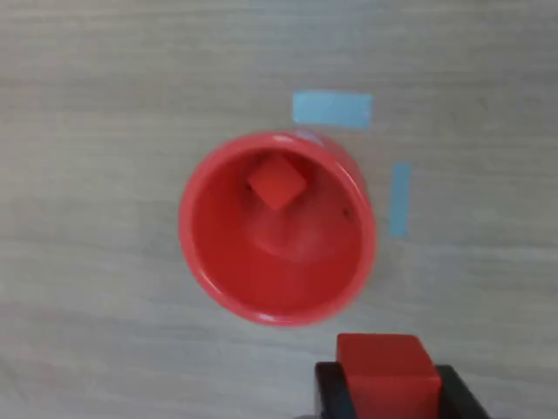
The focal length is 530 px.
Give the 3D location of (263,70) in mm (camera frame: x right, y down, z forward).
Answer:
(-8, -80, 303)

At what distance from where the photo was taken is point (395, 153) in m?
0.300

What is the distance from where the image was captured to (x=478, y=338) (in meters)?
0.321

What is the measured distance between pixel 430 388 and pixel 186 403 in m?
0.279

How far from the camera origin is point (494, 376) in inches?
12.82

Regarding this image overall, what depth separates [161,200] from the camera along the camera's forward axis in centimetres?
34.1

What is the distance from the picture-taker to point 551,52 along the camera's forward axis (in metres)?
0.269

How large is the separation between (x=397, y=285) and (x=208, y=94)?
160mm

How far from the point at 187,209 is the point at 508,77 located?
0.580 feet

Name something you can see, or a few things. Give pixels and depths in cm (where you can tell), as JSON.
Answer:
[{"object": "red cube", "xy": [386, 364]}, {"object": "red bin", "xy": [276, 230], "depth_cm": 32.3}]

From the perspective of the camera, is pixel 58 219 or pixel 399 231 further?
pixel 58 219

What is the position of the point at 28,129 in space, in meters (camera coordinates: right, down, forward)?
(-0.161, -0.053, 0.348)

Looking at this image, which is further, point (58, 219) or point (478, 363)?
point (58, 219)

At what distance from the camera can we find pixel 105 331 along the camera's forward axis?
38.2 cm

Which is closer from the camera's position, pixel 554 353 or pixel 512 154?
pixel 512 154

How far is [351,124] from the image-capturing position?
0.301 m

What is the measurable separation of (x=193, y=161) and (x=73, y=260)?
0.383ft

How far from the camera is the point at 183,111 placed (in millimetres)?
321
